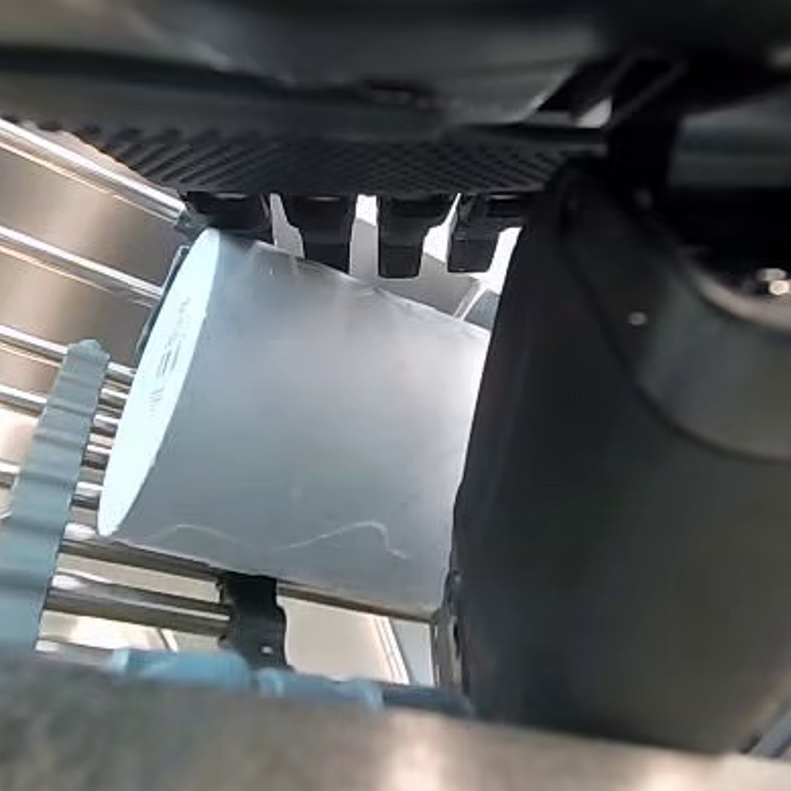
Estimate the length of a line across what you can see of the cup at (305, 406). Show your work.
Physical size: about 5.6 cm
Opposite edges: (263, 575), (339, 275)
Apparent size = sqrt((339 - 263)^2 + (575 - 275)^2) = 309 px
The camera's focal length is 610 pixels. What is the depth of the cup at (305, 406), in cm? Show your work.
Distance from the camera = focal length * physical size / apparent size = 610 * 5.6 / 309 = 11.1 cm
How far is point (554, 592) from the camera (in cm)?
6.1
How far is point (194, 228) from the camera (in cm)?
13.6
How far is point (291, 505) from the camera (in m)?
0.10
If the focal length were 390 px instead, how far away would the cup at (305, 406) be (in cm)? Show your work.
Distance from the camera = focal length * physical size / apparent size = 390 * 5.6 / 309 = 7.1 cm
